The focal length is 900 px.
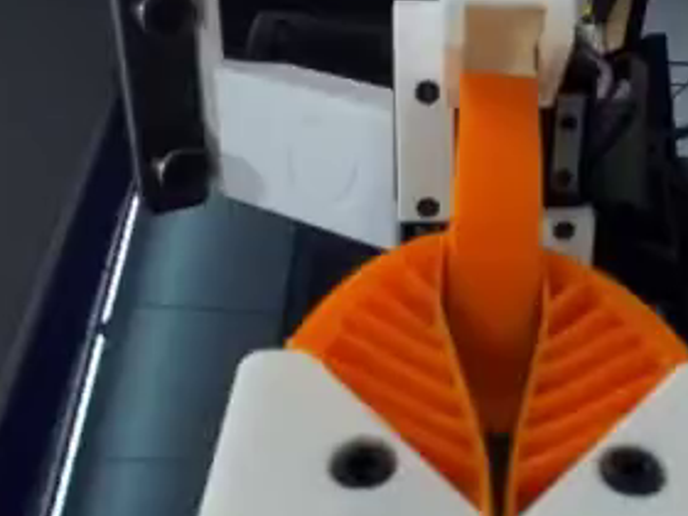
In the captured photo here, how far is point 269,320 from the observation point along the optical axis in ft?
10.80

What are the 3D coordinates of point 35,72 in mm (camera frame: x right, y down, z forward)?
(-806, -495, 2495)

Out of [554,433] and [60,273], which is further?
[60,273]

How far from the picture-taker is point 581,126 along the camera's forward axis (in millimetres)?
289

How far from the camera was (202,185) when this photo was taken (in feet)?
1.17

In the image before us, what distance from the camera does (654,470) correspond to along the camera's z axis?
0.415 feet

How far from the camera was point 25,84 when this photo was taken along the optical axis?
2.49 m

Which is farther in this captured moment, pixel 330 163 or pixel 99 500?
pixel 99 500

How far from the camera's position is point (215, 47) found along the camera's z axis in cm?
33.3

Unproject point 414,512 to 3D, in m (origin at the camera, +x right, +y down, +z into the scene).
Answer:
(0.010, 0.034, 0.121)

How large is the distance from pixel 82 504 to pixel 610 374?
3247 mm

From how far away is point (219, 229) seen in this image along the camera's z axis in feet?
11.29

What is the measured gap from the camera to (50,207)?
233.0 cm

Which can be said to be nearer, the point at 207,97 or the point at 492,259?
the point at 492,259

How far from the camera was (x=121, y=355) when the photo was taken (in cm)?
334.0

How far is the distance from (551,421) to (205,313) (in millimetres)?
3246

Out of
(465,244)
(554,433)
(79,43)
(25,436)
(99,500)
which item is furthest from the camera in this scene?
(99,500)

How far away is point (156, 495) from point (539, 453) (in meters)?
3.15

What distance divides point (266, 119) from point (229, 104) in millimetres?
17

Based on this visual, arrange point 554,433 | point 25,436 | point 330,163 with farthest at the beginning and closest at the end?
point 25,436, point 330,163, point 554,433

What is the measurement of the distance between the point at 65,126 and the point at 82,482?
1.34 meters

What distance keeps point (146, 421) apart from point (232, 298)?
0.51 m

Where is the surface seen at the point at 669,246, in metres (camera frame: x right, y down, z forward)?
(0.140, -0.004, 0.373)
